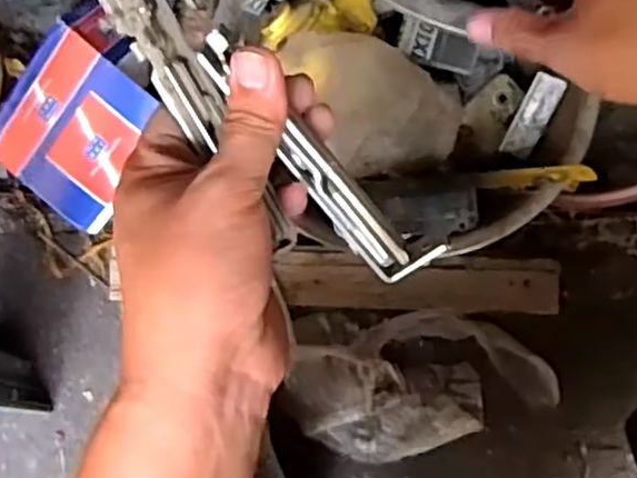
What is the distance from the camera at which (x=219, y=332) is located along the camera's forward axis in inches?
10.97

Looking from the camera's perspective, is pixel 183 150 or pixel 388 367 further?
pixel 388 367

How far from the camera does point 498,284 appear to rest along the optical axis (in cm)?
82.6

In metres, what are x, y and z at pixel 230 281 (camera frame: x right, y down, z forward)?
(-0.033, 0.016, 0.281)

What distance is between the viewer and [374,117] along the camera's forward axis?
2.251 feet

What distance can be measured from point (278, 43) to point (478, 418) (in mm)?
457

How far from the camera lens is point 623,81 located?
0.398 metres

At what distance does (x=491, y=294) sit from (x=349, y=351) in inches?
6.46

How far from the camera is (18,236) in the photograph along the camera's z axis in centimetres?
87.2

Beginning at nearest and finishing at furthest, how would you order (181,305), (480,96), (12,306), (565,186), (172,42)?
(181,305) → (172,42) → (565,186) → (480,96) → (12,306)

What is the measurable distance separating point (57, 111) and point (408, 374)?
18.55 inches

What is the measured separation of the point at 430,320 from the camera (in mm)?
823

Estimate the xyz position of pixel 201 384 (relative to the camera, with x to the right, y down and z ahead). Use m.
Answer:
(-0.044, 0.054, 0.277)

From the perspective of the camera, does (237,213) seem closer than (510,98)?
Yes

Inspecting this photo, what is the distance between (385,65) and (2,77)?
46.3 centimetres

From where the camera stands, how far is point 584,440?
33.21 inches

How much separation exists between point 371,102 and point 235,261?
1.391ft

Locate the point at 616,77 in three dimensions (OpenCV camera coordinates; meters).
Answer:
(0.152, -0.083, 0.399)

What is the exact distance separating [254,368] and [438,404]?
577 millimetres

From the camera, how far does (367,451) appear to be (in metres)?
0.834

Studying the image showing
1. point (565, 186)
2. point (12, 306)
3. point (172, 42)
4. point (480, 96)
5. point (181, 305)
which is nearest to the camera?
point (181, 305)

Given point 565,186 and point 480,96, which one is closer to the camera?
point 565,186

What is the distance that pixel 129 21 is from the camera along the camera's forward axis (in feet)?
1.081
